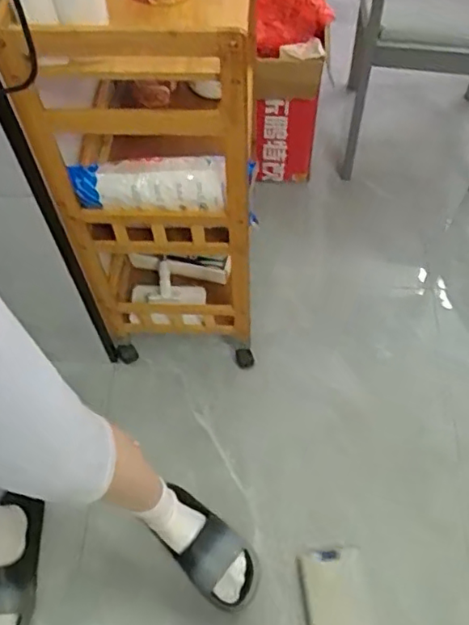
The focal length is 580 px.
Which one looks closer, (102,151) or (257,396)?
(102,151)

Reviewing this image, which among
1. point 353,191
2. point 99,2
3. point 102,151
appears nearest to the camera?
point 99,2

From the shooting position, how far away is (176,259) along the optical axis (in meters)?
1.30

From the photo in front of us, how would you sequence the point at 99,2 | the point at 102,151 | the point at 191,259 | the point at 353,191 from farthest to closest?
the point at 353,191 > the point at 191,259 > the point at 102,151 > the point at 99,2

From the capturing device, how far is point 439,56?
4.383ft

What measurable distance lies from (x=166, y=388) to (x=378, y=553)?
55.4 cm

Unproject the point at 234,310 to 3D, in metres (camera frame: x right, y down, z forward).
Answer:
(0.000, -0.005, 1.183)

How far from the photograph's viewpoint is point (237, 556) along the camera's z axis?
1.04 metres

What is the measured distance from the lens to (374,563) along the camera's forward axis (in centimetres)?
108.5

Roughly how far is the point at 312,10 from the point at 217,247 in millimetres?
723

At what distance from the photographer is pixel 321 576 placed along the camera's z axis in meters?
1.08

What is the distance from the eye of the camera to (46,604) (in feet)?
3.62

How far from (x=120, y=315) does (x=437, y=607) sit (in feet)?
2.75

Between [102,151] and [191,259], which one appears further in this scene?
[191,259]

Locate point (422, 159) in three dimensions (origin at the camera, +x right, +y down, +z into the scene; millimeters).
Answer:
(589, -480, 1794)

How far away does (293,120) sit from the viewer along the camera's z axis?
1.44m

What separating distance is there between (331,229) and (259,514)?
0.93m

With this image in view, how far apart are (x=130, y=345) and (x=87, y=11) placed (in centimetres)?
78.5

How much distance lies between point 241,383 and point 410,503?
431 mm

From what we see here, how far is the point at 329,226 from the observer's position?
5.812 ft

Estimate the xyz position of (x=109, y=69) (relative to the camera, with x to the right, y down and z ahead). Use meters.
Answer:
(-0.156, -0.304, 0.728)

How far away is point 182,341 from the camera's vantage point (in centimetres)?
136.7
